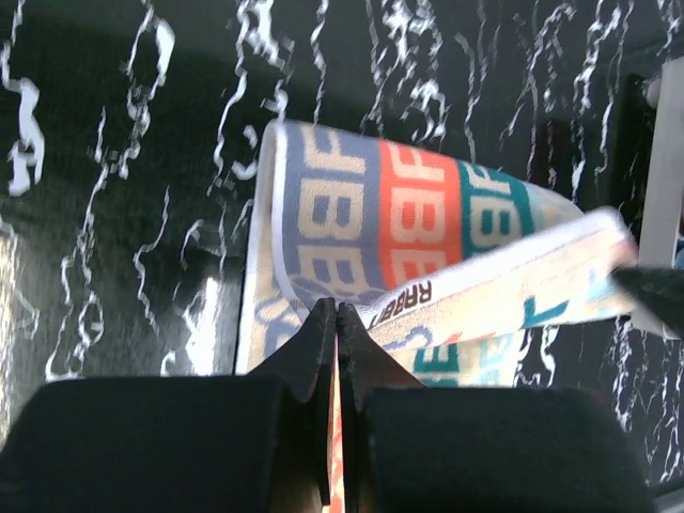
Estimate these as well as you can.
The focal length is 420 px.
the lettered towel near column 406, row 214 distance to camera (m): 0.279
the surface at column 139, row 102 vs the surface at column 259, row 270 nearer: surface at column 139, row 102
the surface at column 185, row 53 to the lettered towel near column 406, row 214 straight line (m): 0.162
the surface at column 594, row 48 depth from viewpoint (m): 0.397
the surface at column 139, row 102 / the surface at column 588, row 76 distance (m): 0.397
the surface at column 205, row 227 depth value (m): 0.242
